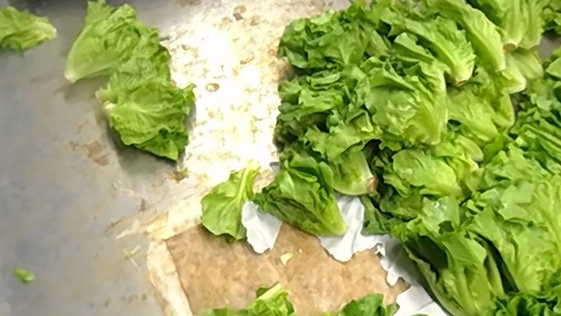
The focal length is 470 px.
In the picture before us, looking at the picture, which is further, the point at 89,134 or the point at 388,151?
the point at 89,134

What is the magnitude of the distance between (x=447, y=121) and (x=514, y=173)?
0.082 m

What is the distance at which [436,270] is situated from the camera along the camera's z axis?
16.84 inches

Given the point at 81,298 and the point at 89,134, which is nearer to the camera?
the point at 81,298

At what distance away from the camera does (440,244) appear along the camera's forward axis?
397 millimetres

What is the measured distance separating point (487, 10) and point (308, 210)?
300 millimetres

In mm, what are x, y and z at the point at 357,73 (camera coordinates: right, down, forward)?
(81, -89, 499)

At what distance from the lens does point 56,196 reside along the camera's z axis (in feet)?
1.641

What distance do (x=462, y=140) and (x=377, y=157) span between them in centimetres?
10.3

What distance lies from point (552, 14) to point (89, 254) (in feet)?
2.093

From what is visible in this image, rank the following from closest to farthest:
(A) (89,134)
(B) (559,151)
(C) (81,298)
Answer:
(C) (81,298) < (B) (559,151) < (A) (89,134)

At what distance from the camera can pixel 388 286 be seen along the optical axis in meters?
0.462

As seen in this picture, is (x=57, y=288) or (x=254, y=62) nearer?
(x=57, y=288)

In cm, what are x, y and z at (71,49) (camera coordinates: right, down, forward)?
(-24.7, -12.8, 56.0)

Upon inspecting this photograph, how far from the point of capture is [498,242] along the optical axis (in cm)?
42.3

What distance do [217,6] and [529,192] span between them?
17.90 inches

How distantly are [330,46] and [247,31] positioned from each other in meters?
0.144

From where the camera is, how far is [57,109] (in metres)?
0.554

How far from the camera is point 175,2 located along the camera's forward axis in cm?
65.7

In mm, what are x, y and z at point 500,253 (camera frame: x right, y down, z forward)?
(196, 85, 421)

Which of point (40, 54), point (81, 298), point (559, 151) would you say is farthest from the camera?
point (40, 54)

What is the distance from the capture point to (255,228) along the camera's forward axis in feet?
1.532

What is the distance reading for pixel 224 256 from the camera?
469 mm
